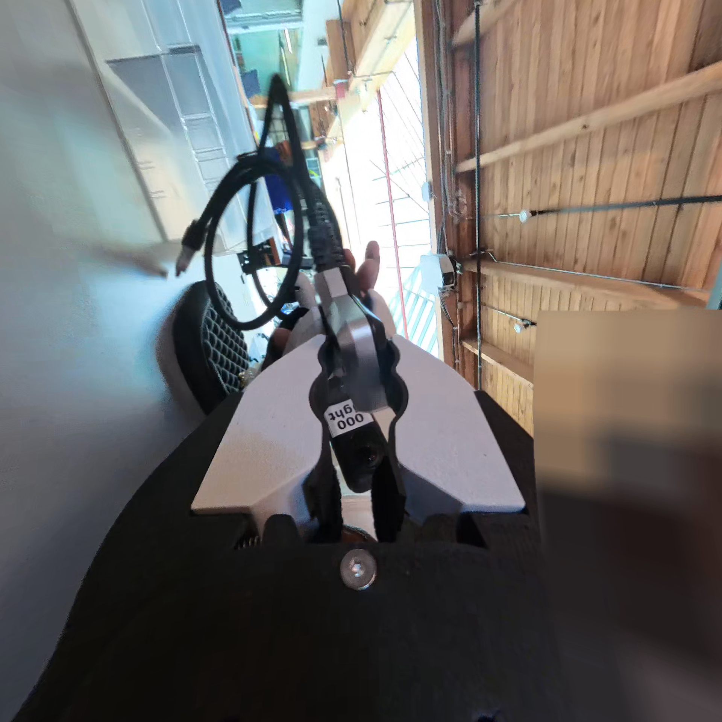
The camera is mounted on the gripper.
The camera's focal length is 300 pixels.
Need to know the nearer one: the spot at <445, 79> or the spot at <569, 106>. Reply in plain English. Answer: The spot at <569, 106>.
Need to know the nearer one: the spot at <96, 264> or the spot at <592, 298>. Reply in plain English. Answer: The spot at <96, 264>.
Need to know the nearer one: the spot at <13, 133> or the spot at <571, 223>. Reply in plain English. Answer: The spot at <13, 133>.
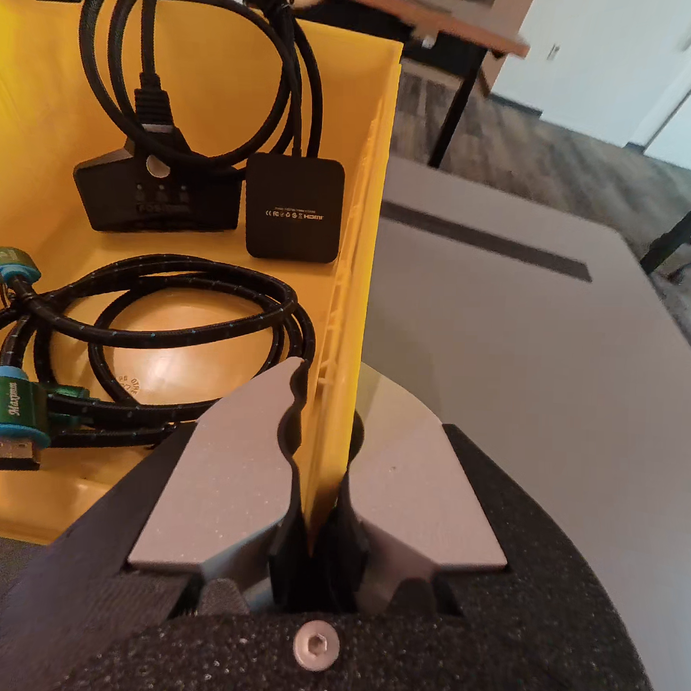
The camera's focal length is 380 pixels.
Need to know the nearer one: the spot at <590, 240> or the spot at <506, 166>. Reply in plain English. Answer: The spot at <590, 240>.
Need to know the nearer one: the spot at <556, 117> or the spot at <11, 402>. Reply in plain English. Answer: The spot at <11, 402>.
Need to know the nearer one: the spot at <574, 348> or the spot at <568, 446>. Reply in plain English. Answer: The spot at <568, 446>.
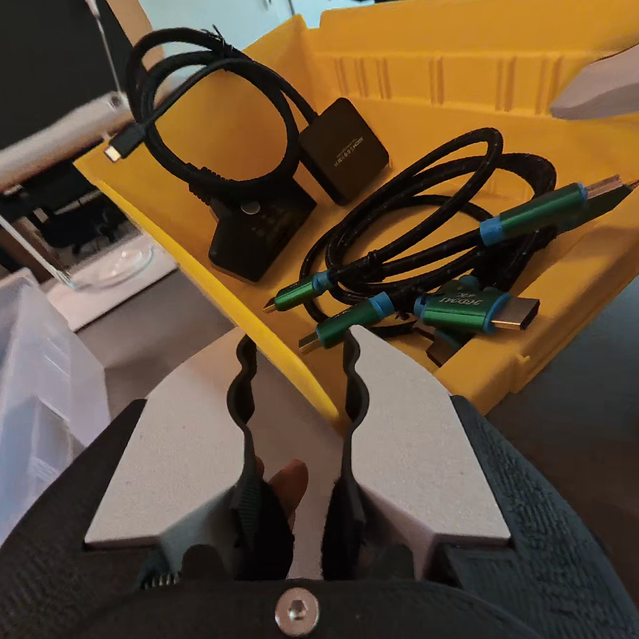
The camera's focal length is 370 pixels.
Need to know the nearer one: the spot at <544, 142> or the spot at <539, 232>. Reply in plain English. Answer: The spot at <539, 232>.
Need to know the nearer one: the spot at <90, 252> or the spot at <362, 516>. Reply in plain English. Answer: The spot at <362, 516>.
